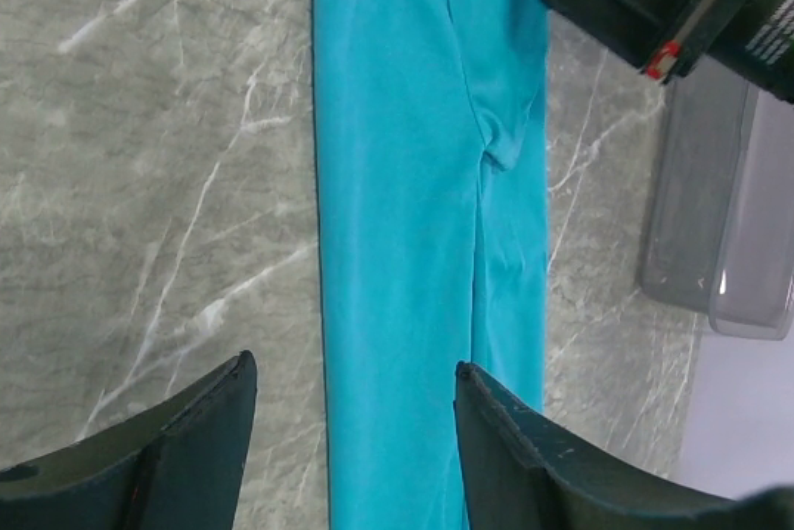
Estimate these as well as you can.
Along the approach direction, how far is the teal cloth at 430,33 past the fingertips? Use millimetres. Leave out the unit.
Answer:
253
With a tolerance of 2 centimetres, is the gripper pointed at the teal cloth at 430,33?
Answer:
no
